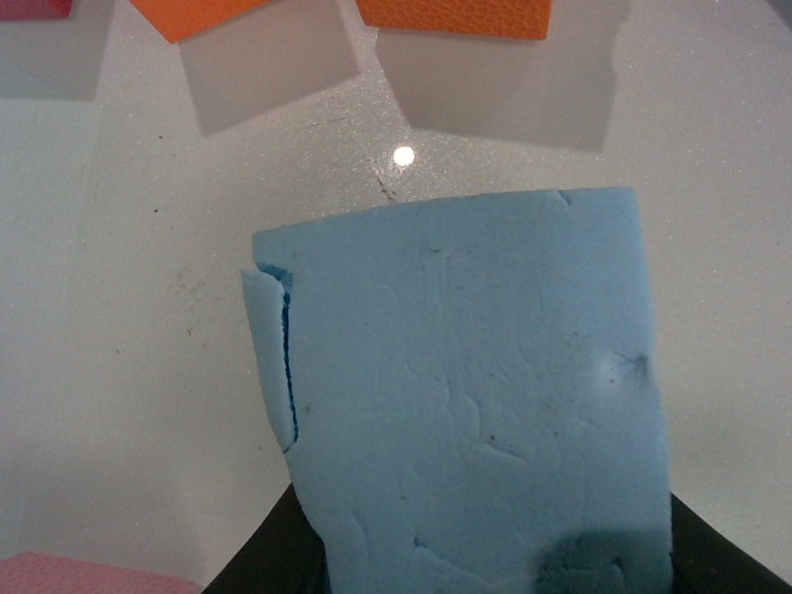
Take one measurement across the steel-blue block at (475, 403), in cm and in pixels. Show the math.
Actual size ≈ 5.3 cm
Edges: (271, 424), (658, 386)
Size in pixels = √((658 − 271)² + (424 − 386)²) = 389 px
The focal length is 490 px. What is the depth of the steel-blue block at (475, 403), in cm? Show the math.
Depth = focal length × actual size ÷ size in pixels = 490 × 5.3 ÷ 389 = 6.7 cm
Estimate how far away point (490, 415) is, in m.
0.07
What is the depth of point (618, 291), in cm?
6.7
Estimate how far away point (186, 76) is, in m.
0.18
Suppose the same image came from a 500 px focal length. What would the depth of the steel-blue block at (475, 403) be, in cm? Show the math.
Depth = focal length × actual size ÷ size in pixels = 500 × 5.3 ÷ 389 = 6.8 cm
